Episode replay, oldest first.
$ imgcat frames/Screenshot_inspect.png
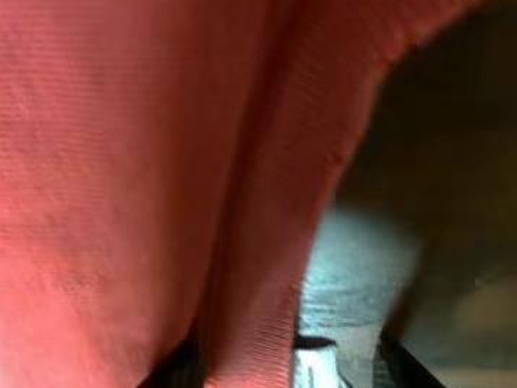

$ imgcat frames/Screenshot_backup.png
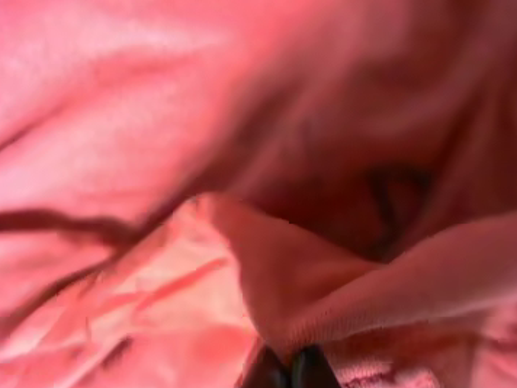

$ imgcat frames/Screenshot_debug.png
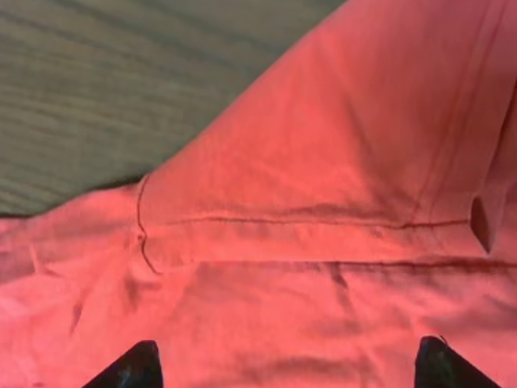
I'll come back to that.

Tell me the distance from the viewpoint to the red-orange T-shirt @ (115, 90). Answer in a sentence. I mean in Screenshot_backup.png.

I'd estimate 176mm.

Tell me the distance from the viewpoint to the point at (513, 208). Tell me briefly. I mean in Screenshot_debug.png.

Somewhere near 168mm.

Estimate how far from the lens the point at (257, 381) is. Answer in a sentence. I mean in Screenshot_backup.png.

It's roughly 73mm from the lens.

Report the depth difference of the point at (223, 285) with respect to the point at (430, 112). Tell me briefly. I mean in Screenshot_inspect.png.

21mm behind.

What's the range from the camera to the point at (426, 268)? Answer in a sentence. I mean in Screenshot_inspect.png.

I'd estimate 82mm.

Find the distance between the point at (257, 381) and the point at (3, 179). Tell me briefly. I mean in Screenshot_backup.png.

Approximately 166mm.

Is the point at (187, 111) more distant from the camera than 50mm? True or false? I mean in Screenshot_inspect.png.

True.

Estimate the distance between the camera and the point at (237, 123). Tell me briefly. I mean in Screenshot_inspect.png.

Approximately 76mm.

